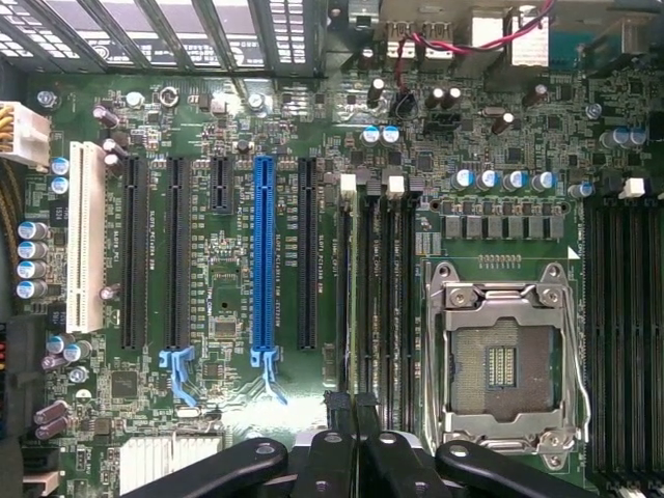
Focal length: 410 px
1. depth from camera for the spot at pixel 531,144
The estimated depth of the spot at pixel 531,144 from the camera is 0.206 metres.
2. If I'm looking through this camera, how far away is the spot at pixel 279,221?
Looking through the camera, the spot at pixel 279,221 is about 0.199 metres away.
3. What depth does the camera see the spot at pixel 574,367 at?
From the lens, the spot at pixel 574,367 is about 0.201 metres away.
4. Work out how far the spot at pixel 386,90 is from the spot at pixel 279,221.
Straight-line distance, the spot at pixel 386,90 to the spot at pixel 279,221: 0.084 metres.
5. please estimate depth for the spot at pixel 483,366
From the viewpoint of this photo, the spot at pixel 483,366 is 0.199 metres away.
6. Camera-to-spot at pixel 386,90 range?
Seen from the camera, the spot at pixel 386,90 lies at a depth of 0.202 metres.
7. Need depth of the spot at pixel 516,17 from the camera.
Along the camera's viewing axis, the spot at pixel 516,17 is 0.177 metres out.
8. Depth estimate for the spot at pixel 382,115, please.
The distance between the lens and the spot at pixel 382,115 is 0.203 metres.
